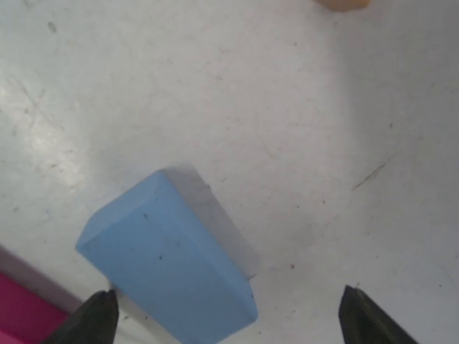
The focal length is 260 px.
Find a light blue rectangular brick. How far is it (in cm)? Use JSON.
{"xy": [144, 241], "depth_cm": 7.7}
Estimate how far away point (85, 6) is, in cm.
6.5
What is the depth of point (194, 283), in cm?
8.6
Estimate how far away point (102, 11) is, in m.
0.065
